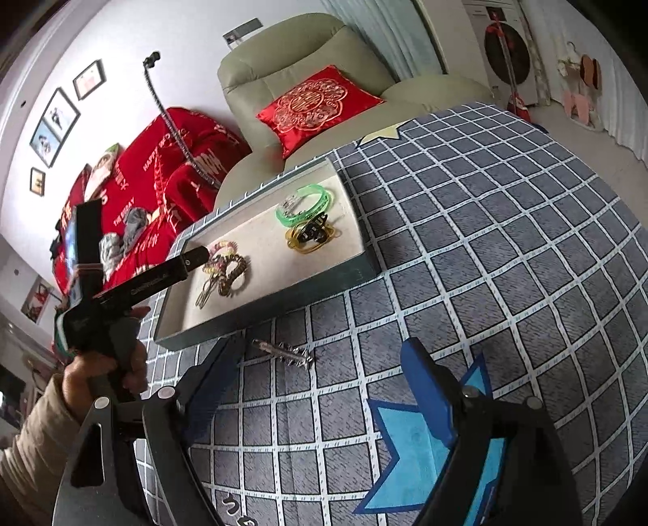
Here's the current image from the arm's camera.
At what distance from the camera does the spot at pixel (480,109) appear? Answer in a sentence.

Along the camera's viewing axis, the spot at pixel (480,109) is 30.0 centimeters out.

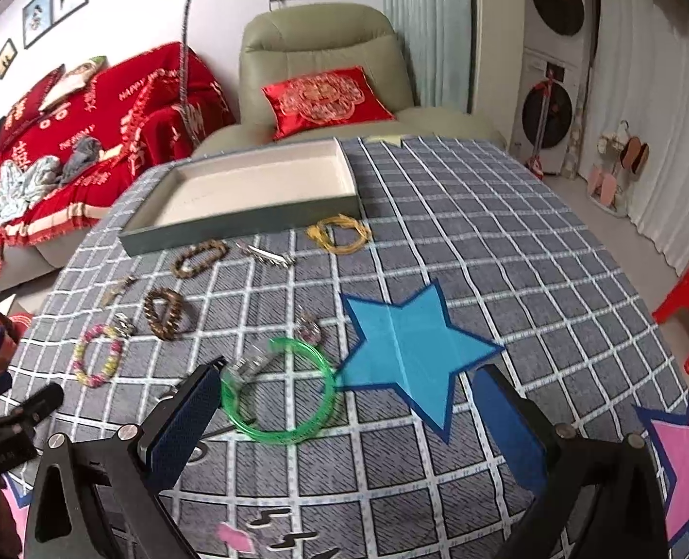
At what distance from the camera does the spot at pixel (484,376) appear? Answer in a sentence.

Along the camera's viewing axis, the spot at pixel (484,376) is 9.6 centimeters out.

